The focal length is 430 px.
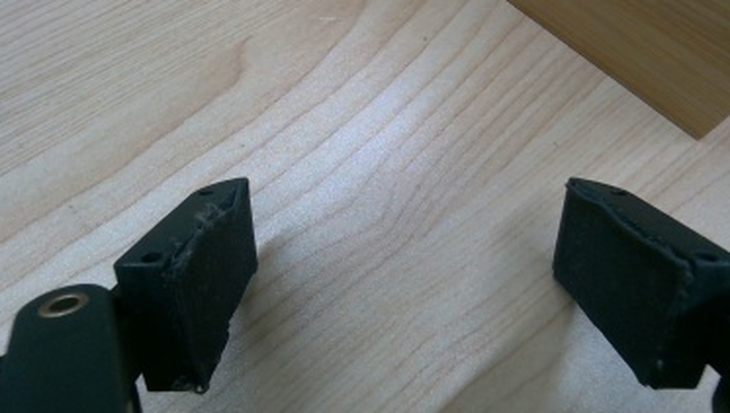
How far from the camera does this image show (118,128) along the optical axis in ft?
0.40

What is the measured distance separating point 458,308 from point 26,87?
139mm

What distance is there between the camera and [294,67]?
130 millimetres

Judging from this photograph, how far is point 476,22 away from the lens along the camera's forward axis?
0.450 ft

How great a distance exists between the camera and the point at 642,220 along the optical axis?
6.8 cm

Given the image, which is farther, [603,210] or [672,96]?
[672,96]

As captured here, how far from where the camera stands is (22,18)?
0.14 metres

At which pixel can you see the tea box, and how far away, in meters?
(678, 42), 0.106 meters

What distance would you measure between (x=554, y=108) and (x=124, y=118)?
123 millimetres

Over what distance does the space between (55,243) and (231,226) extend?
0.188 ft

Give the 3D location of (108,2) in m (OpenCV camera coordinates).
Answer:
(-0.085, -0.068, 0.145)

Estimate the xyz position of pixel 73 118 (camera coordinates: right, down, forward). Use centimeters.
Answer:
(-8.2, -2.5, 12.3)

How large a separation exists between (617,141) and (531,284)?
51 mm

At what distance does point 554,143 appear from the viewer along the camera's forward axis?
0.12 metres

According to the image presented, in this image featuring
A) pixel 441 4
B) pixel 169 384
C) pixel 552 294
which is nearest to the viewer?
pixel 169 384

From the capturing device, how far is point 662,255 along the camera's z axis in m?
0.06

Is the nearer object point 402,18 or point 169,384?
point 169,384

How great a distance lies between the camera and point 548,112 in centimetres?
12.1
